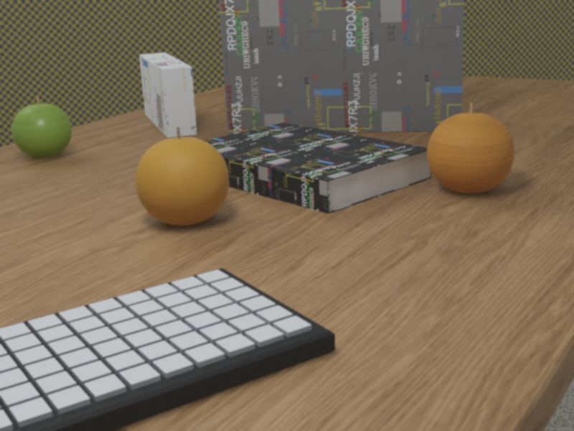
**Estimate depth: the book at (318,165).
[A] 76.9 cm [B] 143.2 cm [C] 495.7 cm [D] 266.4 cm**
[A]

**Tell me if the point at (156,200) is farther away than the box at (168,94).
[A] No [B] Yes**
[A]

**As seen in the photo, which lies farther from the camera: the point at (458,345) or the point at (372,136)?
[A] the point at (458,345) [B] the point at (372,136)**
[B]

**Estimate the extra distance from the camera to the point at (171,197) compared with the point at (269,387).
[A] 23.1 cm [B] 55.7 cm [C] 14.9 cm [D] 35.9 cm**
[A]

**Let me check the distance from the point at (372,136) to the box at (168,94).
[A] 12.3 cm [B] 25.7 cm [C] 37.0 cm [D] 17.8 cm**
[B]

**Estimate the true distance between the point at (286,108) and the book at (318,165).
[A] 28.2 cm [B] 59.7 cm**
[A]

